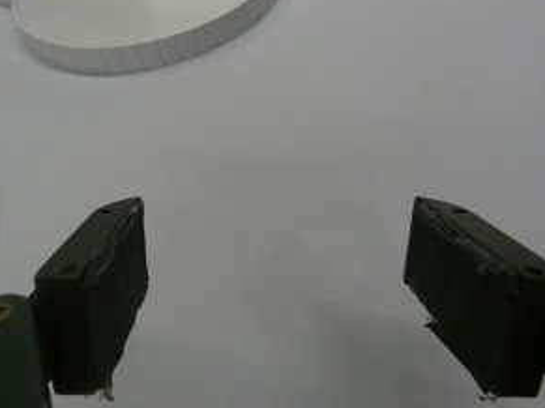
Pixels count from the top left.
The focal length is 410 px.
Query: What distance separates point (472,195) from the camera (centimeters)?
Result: approximately 15.3 centimeters
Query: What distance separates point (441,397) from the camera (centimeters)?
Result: approximately 11.6 centimeters
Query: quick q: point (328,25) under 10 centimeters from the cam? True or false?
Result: false
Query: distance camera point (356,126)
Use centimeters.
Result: approximately 17.6 centimeters
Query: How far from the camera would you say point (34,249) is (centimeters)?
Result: approximately 14.8 centimeters
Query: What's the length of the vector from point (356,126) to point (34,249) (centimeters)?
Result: approximately 13.9 centimeters
